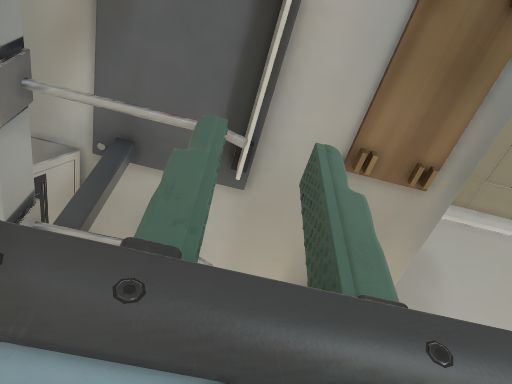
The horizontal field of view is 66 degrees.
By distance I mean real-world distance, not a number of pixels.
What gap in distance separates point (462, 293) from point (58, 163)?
3.575ft

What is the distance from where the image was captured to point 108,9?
0.342 metres

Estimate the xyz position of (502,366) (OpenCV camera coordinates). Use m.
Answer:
(0.041, 0.029, 0.066)

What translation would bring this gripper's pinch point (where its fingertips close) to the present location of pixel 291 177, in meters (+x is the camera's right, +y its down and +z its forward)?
(0.036, -0.001, 0.289)

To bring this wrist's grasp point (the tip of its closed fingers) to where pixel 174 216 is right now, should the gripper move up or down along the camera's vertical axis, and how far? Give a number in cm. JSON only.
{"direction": "down", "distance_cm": 2.1}

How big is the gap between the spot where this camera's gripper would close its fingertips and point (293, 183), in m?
0.296

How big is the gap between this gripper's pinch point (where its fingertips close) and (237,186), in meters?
0.291

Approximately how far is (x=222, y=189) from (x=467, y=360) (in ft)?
1.305

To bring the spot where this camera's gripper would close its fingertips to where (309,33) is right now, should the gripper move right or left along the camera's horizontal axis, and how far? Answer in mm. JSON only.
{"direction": "right", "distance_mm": 44}

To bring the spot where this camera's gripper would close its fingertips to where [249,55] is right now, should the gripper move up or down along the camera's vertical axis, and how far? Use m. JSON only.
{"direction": "up", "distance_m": 0.109}

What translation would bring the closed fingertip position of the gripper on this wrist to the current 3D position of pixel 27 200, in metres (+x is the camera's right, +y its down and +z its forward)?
(-0.129, 0.020, 0.063)

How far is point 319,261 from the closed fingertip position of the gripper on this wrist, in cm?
5.8

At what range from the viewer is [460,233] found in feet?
4.457

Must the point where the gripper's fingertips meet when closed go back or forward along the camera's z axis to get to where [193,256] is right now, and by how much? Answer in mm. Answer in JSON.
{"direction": "back", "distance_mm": 66}

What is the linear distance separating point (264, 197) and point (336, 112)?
0.420 feet

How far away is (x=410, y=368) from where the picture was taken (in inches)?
2.38

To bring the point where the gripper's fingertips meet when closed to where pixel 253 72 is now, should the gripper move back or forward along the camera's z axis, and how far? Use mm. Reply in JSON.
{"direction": "forward", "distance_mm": 216}

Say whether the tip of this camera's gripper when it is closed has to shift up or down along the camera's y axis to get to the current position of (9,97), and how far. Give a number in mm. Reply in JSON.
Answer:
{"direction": "up", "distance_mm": 25}

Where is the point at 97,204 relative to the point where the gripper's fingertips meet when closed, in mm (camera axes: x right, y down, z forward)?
(-136, 26, 177)

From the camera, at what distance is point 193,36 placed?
35.2 centimetres
